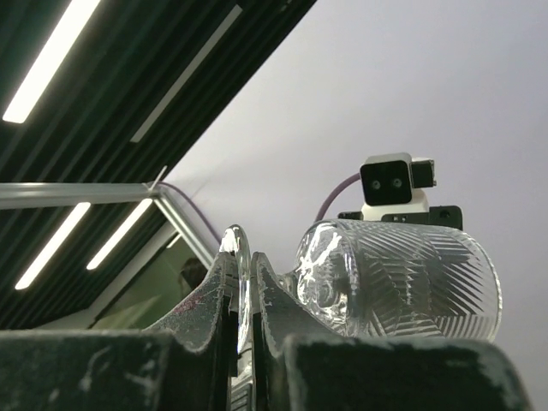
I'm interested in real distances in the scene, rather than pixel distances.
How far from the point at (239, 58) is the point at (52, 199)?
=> 91.6 inches
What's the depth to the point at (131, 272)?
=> 169.6 inches
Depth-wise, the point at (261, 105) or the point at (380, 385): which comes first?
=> the point at (380, 385)
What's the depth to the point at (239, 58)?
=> 106.6 inches
